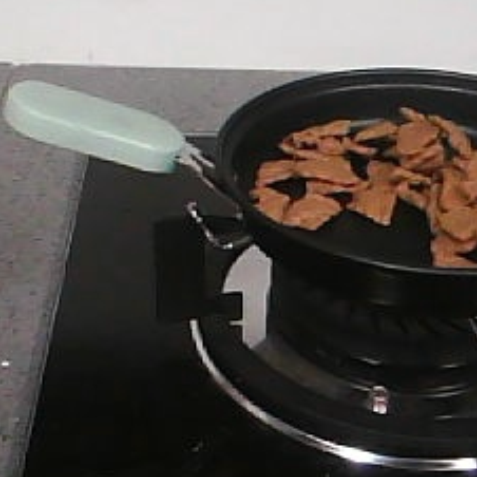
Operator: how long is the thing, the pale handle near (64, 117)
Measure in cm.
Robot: About 6.6 centimeters
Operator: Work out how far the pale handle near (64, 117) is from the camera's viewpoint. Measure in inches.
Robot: About 14.4 inches
